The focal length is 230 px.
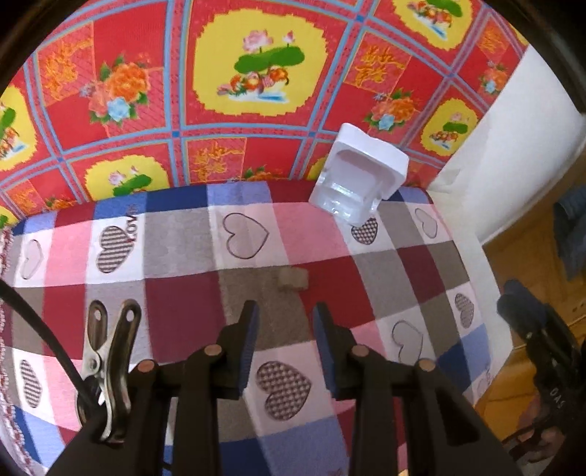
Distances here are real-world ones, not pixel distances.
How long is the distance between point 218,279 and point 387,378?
172mm

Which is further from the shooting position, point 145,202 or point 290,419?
point 145,202

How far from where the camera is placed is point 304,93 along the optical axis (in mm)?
180

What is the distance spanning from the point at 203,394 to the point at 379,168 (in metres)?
0.217

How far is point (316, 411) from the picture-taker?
0.162 metres

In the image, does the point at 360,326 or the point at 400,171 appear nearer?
the point at 400,171

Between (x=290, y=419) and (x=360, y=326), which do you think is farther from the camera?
(x=360, y=326)

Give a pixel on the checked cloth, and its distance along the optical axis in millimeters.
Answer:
(183, 304), 183 millimeters

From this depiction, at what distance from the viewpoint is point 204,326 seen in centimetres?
17.9

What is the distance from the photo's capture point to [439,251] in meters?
0.293

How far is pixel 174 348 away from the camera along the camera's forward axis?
163mm

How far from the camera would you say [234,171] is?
0.256 metres

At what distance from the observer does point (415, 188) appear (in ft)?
1.163

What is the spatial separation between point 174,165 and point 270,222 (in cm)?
12.9

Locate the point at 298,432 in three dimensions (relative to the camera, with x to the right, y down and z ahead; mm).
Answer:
(13, 160, 149)

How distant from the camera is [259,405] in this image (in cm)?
15.5

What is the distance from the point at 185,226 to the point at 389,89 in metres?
0.272

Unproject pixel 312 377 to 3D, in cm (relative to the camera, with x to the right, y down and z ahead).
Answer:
(2.6, 11.4, 17.7)
